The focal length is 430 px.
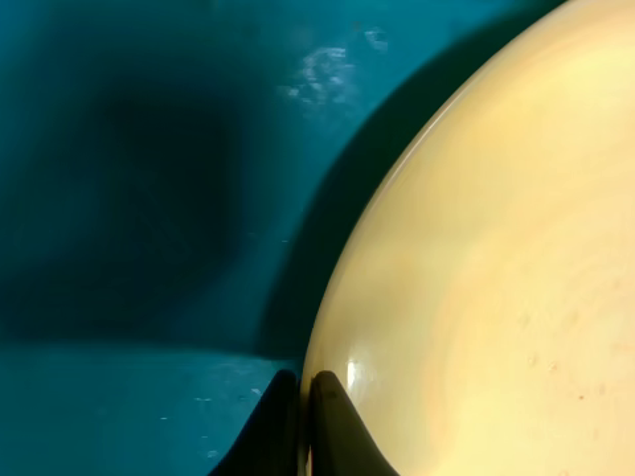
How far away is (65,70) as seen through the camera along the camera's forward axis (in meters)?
0.08

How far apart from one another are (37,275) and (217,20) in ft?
0.21

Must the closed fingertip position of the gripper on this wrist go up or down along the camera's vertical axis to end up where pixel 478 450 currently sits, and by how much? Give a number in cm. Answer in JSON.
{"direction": "down", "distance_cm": 2.5}

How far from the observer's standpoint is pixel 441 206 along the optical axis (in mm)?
100

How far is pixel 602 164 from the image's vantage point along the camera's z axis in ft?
0.35

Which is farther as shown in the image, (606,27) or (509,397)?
(509,397)

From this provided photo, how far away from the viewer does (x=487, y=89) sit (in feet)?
0.31

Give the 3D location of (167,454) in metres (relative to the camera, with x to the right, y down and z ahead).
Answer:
(-0.038, 0.055, 0.106)

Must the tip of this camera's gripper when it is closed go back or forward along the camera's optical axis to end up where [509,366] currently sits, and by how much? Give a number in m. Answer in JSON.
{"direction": "forward", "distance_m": 0.021}

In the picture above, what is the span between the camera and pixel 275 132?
0.09m

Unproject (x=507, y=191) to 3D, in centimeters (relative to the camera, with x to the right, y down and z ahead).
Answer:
(4.5, -1.1, 10.3)

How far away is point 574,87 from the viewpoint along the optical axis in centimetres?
9.9

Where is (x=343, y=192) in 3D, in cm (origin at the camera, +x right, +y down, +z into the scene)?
(0.6, -1.0, 9.6)

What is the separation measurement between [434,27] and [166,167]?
6.3 centimetres

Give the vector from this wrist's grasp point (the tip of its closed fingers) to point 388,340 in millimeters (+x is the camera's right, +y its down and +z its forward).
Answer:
(21, -9, 10)

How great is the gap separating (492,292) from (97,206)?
0.10 metres

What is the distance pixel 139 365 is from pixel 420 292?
6.8cm

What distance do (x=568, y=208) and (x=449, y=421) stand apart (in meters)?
0.06

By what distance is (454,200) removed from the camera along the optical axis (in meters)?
0.10

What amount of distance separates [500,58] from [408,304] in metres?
0.06

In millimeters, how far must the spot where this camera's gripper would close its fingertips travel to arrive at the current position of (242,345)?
18

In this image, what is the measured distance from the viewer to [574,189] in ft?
0.35

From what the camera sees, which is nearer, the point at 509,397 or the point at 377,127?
the point at 377,127

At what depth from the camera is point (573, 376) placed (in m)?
0.12
